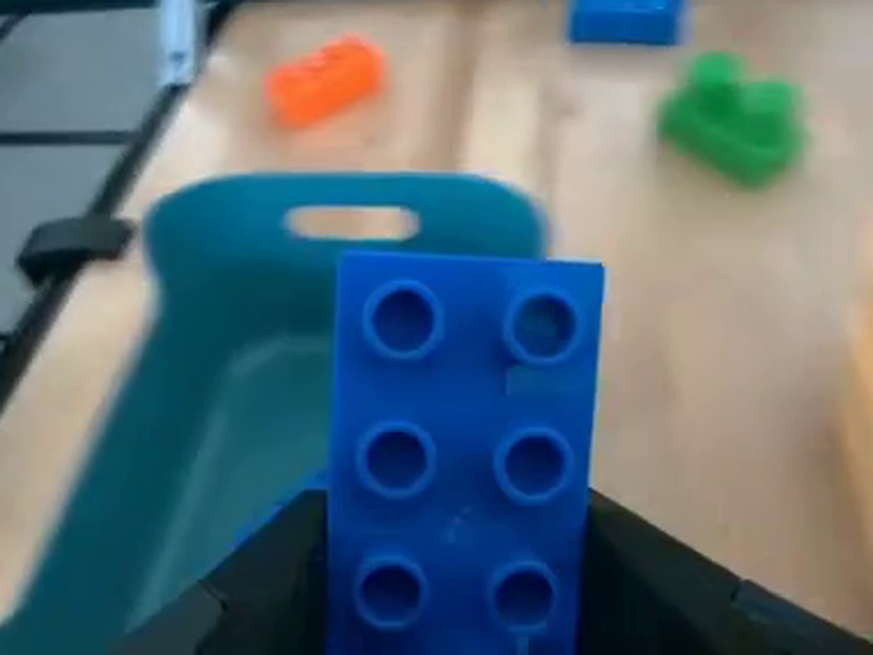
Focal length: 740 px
Is the breadth of the orange block at x=329, y=79 smaller than 90 millimeters? Write 1 for yes and 0 for no. 1
The blue block at x=467, y=329 and the green block at x=727, y=118: which is further from the camera? green block
Give me the range from the camera to the orange block at x=329, y=79. Measure in millimetres. Number only. 417
Actual length of the green block at x=727, y=118, please. Measure in millimetres. Number only. 62
